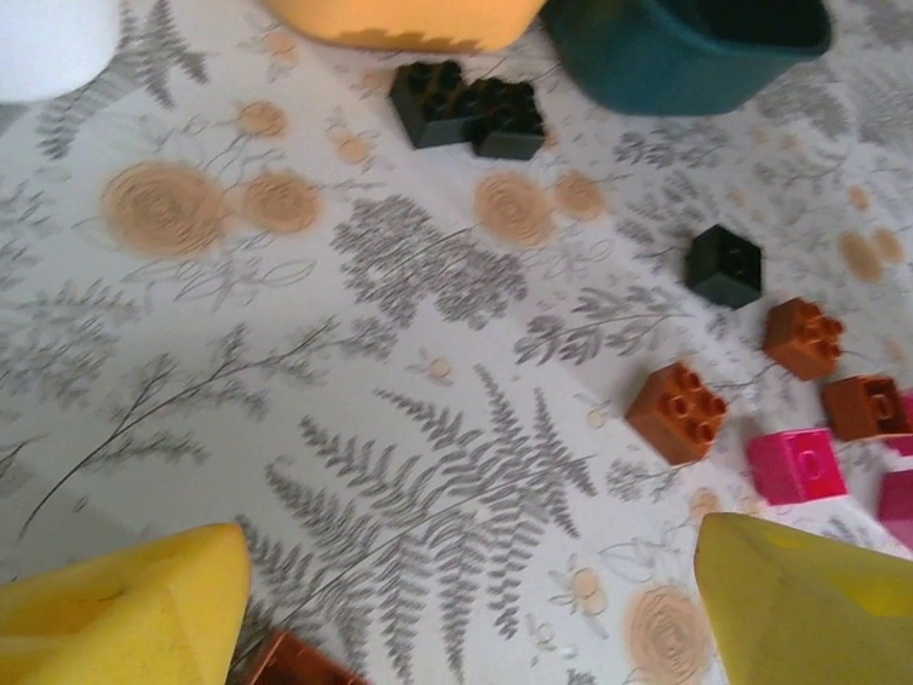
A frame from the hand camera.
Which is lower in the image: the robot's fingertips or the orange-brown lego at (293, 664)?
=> the orange-brown lego at (293, 664)
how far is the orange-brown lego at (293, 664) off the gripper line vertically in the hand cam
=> down: 7.5 centimeters
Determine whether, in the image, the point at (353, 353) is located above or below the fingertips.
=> above
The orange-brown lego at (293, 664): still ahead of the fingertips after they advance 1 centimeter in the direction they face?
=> yes
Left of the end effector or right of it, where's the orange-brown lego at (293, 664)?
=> left
